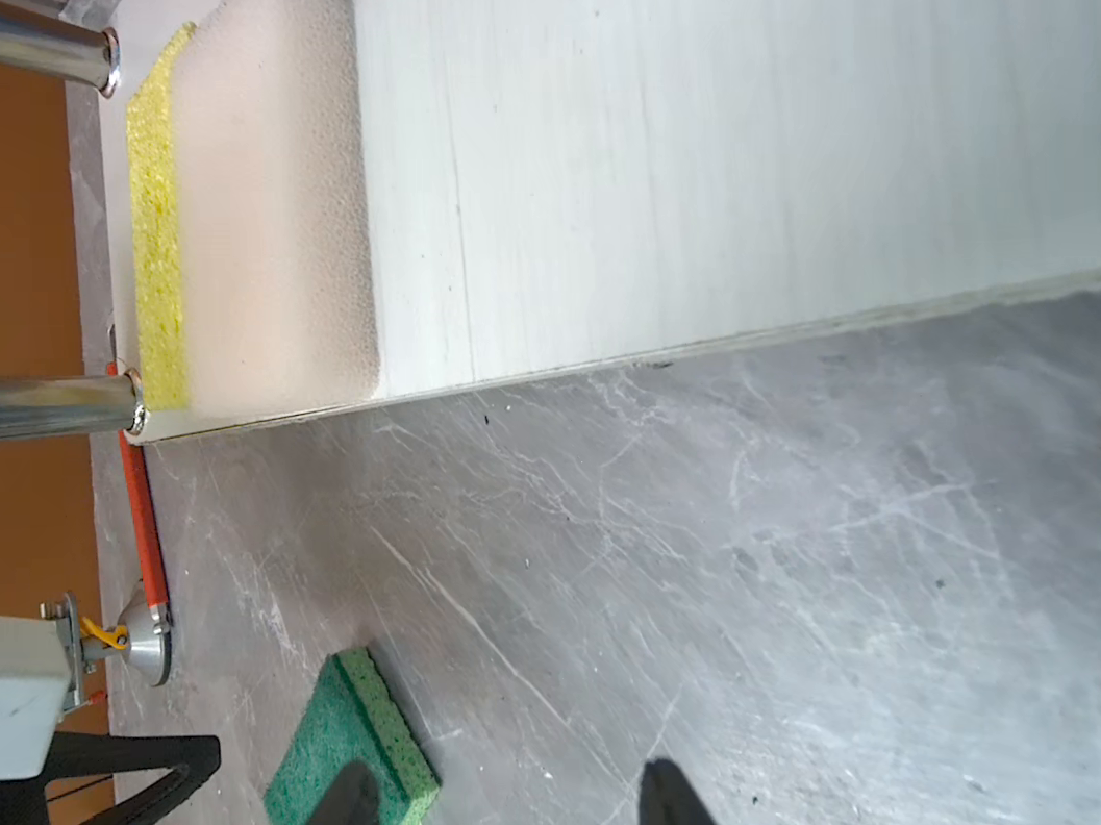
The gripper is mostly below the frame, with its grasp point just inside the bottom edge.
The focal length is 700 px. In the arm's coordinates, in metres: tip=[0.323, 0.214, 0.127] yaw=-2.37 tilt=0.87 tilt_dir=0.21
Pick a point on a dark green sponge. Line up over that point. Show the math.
Dark green sponge: pixel (353, 726)
Going straight down, the gripper lands at: (844, 604)
Error right in the image ≈ -0.200 m
Error up in the image ≈ -0.095 m
Image right, in the arm's axes = (cos(yaw), sin(yaw)) = (cos(-2.37), sin(-2.37)) = (-0.717, -0.697)
Image up, in the arm's axes = (-sin(yaw), cos(yaw)) = (0.697, -0.717)
Move = error right × image right + error up × image up = -0.200 × (-0.717, -0.697) + (-0.095) × (0.697, -0.717) = (0.077, 0.208) m
Goal = tip + move = (0.323, 0.214) + (0.077, 0.208) = (0.400, 0.422) m
Distance to move = √(0.077² + 0.208²) = 0.222 m
Lined up to begin with (within 0.02 m)? 0.222 ≥ 0.02, so no
